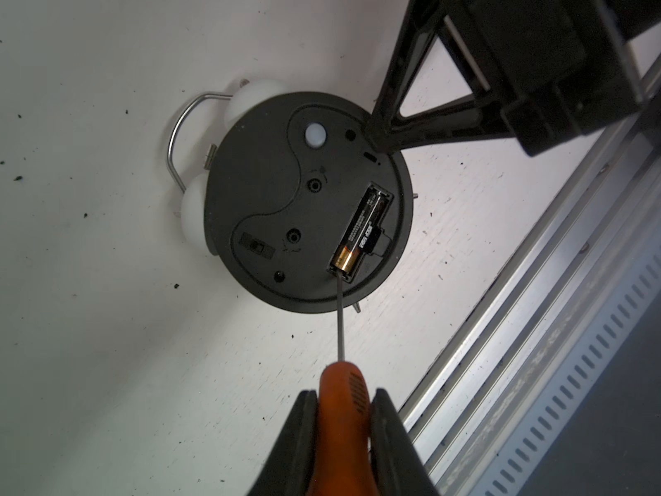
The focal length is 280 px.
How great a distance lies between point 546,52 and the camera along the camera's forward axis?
0.068m

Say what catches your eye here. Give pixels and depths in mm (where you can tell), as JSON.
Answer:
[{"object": "screwdriver", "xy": [341, 327]}, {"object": "battery", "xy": [360, 230], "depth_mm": 154}]

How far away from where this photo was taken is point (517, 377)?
0.233 m

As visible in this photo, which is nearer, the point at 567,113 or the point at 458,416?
the point at 567,113

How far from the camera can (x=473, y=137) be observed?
109 mm

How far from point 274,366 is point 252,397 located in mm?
27

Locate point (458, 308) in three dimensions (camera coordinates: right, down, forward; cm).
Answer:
(10.5, 4.6, 22.2)

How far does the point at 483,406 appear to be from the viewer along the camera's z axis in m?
0.232

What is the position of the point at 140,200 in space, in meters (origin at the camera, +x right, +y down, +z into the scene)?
(-0.127, -0.030, 0.192)

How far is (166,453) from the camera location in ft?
0.686

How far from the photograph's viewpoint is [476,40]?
8.1 centimetres

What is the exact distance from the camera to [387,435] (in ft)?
0.204

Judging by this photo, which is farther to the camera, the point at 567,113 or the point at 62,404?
the point at 62,404

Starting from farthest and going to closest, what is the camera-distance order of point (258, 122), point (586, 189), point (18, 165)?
point (586, 189), point (18, 165), point (258, 122)

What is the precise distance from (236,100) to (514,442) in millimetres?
331

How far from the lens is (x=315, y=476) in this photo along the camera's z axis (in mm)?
61

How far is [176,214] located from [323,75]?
0.447 ft
